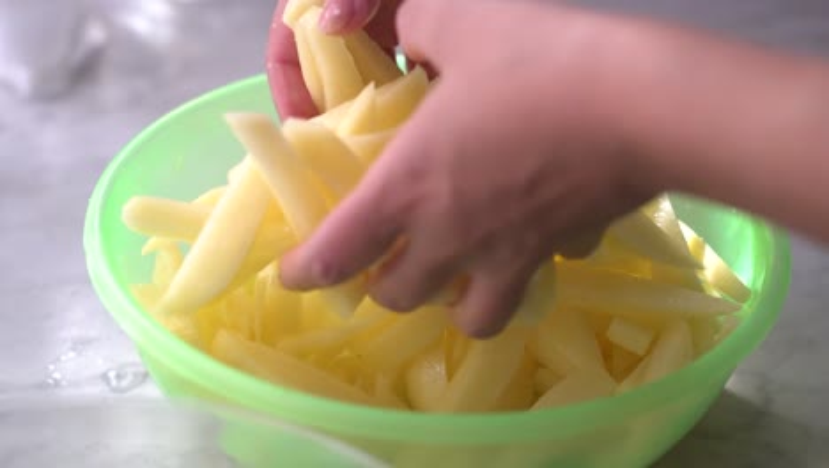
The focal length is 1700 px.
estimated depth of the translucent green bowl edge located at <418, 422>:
22.5 inches.
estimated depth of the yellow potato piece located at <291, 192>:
23.7 inches.
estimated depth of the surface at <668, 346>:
24.9 inches.
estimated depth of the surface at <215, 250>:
24.3 inches.
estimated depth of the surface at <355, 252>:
21.5 inches.
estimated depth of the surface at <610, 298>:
25.0 inches.
